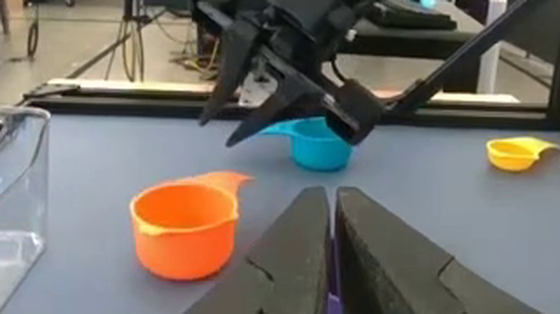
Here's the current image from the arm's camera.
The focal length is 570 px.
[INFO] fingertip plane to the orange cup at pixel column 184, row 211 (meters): 0.278
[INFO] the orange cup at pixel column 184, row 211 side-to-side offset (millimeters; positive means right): -84
